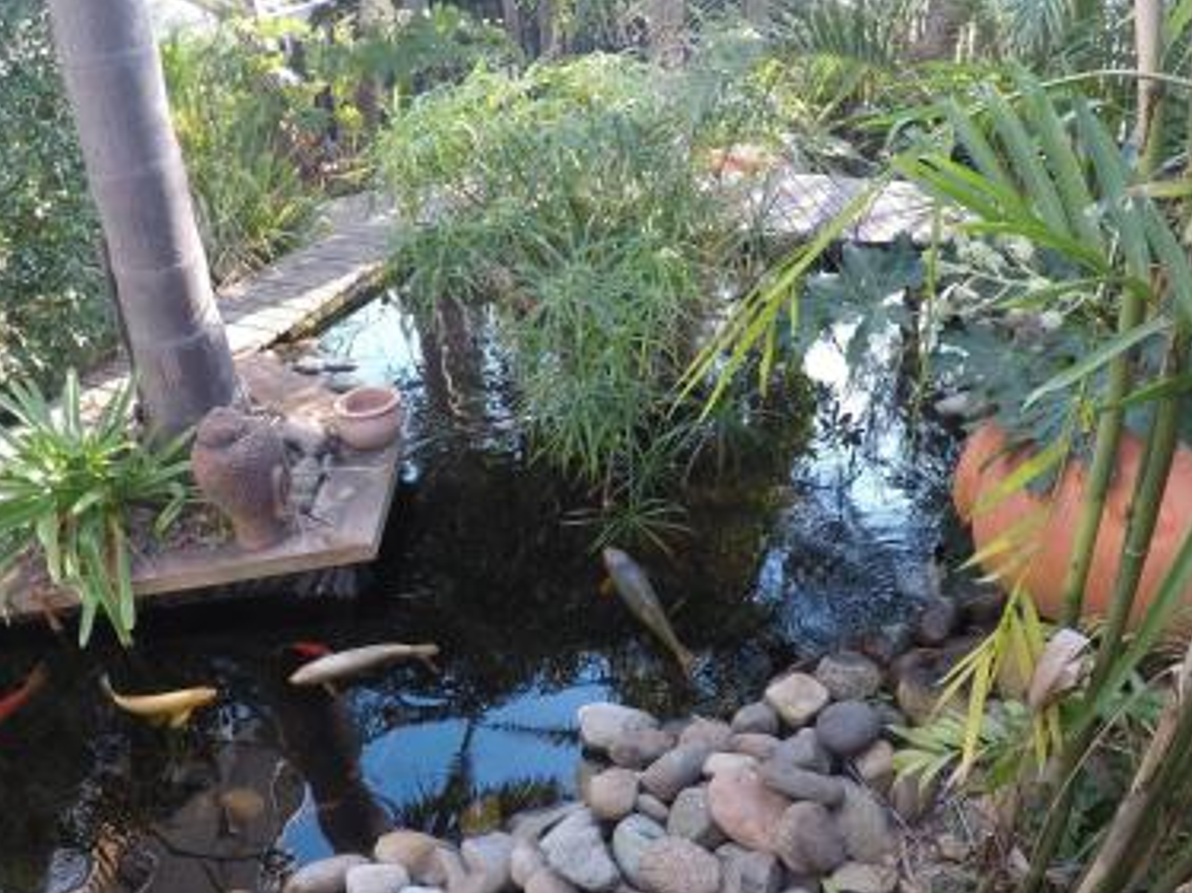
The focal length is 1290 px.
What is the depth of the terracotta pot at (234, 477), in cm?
335.5
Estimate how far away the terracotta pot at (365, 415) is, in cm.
393.8
